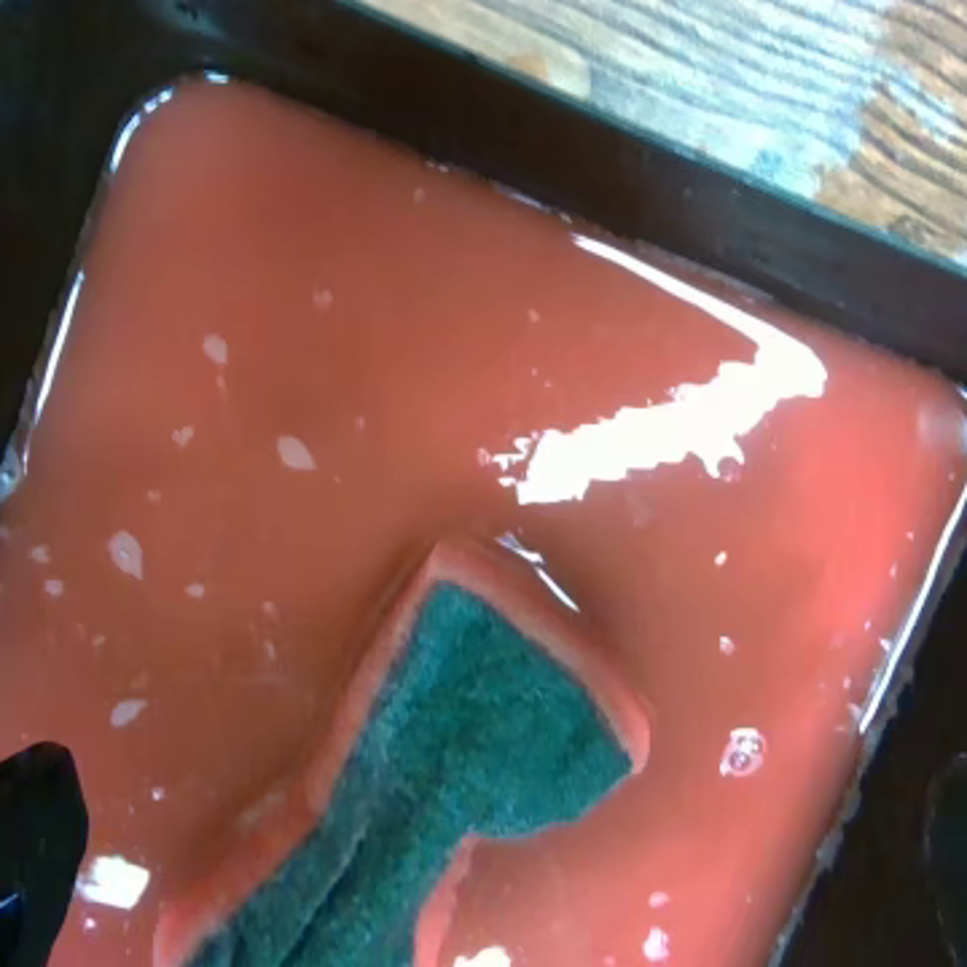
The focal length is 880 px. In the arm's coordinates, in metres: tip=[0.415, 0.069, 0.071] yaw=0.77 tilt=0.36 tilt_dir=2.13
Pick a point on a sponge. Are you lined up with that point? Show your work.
Sponge: pixel (490, 721)
Spot straight below the gripper: (480, 669)
Gap right in the image ≈ 0.002 m
Gap up in the image ≈ -0.008 m
Image right, in the arm's axes = (cos(yaw), sin(yaw)) = (cos(0.77), sin(0.77)) = (0.718, 0.696)
Image up, in the arm's axes = (-sin(yaw), cos(yaw)) = (-0.696, 0.718)
Move = gap right × image right + gap up × image up = 0.002 × (0.718, 0.696) + (-0.008) × (-0.696, 0.718) = (0.007, -0.004) m
Goal = tip + move = (0.415, 0.069) + (0.007, -0.004) = (0.422, 0.065) m
Length of the move = √(0.007² + (-0.004)²) = 0.008 m
Lined up (within 0.02 m)? 0.008 < 0.02, so yes
